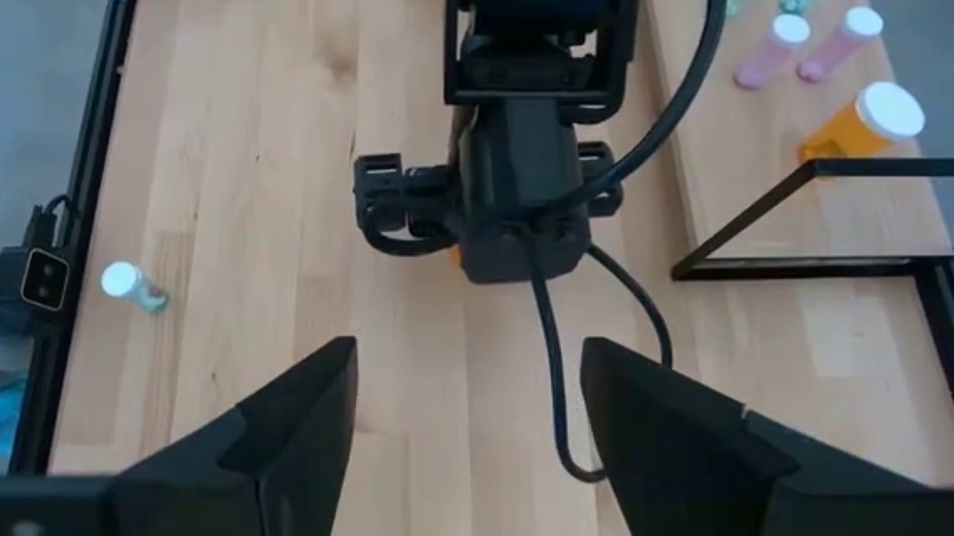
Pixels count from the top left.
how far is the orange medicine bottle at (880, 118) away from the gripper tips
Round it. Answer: approximately 17 inches
